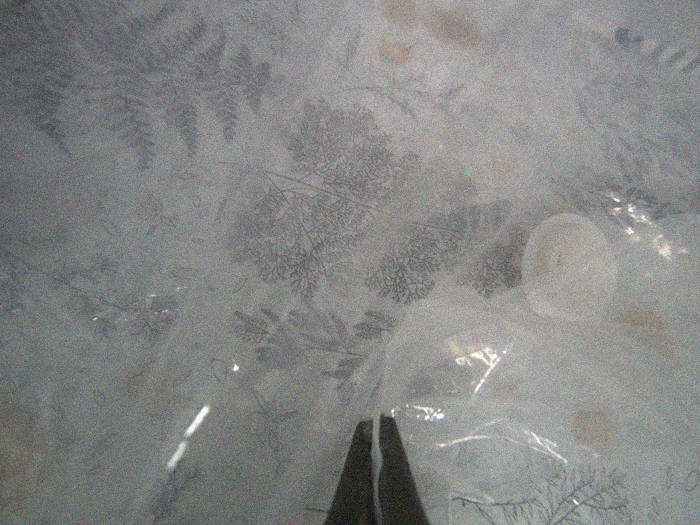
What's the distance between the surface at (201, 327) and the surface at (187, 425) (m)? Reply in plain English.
The distance of the surface at (201, 327) from the surface at (187, 425) is about 0.032 m.
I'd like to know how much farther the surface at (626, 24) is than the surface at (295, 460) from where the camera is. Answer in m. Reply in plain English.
Along the viewing axis, the surface at (626, 24) lies beyond the surface at (295, 460) by 0.125 m.
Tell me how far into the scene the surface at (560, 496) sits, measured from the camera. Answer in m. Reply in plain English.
In this image, the depth of the surface at (560, 496) is roughly 0.119 m.
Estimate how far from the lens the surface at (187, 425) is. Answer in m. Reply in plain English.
In this image, the depth of the surface at (187, 425) is roughly 0.109 m.
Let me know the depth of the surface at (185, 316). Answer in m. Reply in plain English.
The camera sees the surface at (185, 316) at a depth of 0.119 m.
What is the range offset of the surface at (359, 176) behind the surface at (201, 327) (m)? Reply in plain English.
The distance from the camera to the surface at (359, 176) exceeds that to the surface at (201, 327) by 0.031 m.
